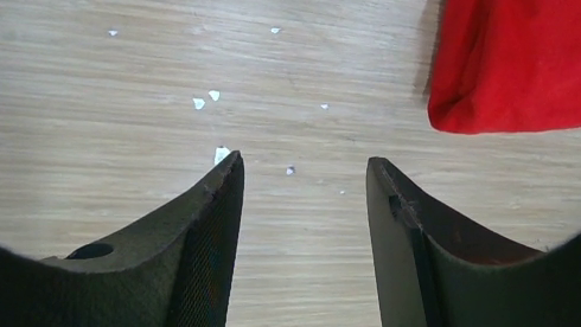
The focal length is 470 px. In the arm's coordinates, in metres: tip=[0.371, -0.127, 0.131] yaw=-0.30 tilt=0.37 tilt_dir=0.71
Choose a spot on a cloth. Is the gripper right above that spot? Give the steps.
Cloth: pixel (569, 25)
Where the gripper would land: (265, 23)
Gap right in the picture ≈ 0.153 m
Gap up in the picture ≈ 0.002 m
Picture right, in the arm's axes = (cos(yaw), sin(yaw)) = (cos(-0.30), sin(-0.30)) = (0.955, -0.296)
Picture up, in the arm's axes = (-sin(yaw), cos(yaw)) = (0.296, 0.955)
Move = gap right × picture right + gap up × picture up = 0.153 × (0.955, -0.296) + 0.002 × (0.296, 0.955) = (0.147, -0.043) m
Goal = tip + move = (0.371, -0.127) + (0.147, -0.043) = (0.518, -0.170) m
Distance to move = √(0.147² + (-0.043)²) = 0.153 m
Lined up (within 0.02 m)? 0.153 ≥ 0.02, so no
